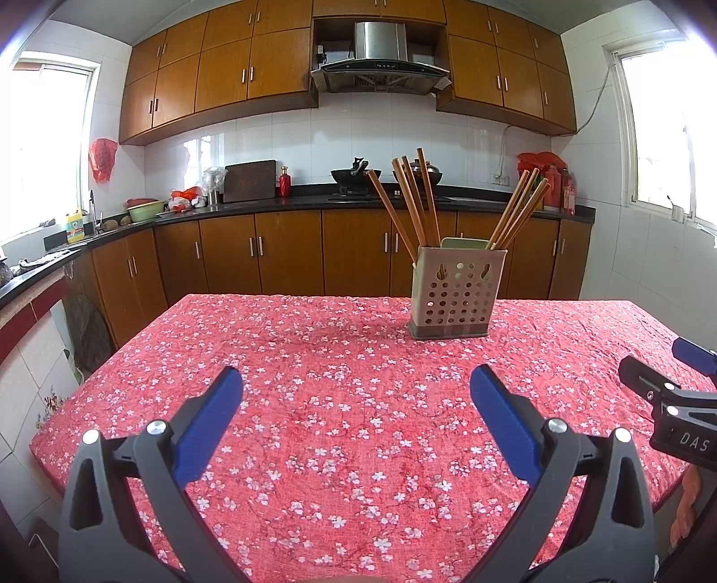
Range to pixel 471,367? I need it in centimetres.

The camera is 34.3 cm from pixel 471,367.

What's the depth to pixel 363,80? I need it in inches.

Roughly 57.3 in from the viewpoint.

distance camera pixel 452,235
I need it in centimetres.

Maybe 152.1 cm.

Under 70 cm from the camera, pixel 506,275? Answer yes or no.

No.

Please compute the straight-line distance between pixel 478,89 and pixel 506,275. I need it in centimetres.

~129.3 cm

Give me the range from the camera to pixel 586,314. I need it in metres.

The camera is 0.477 m from pixel 586,314.

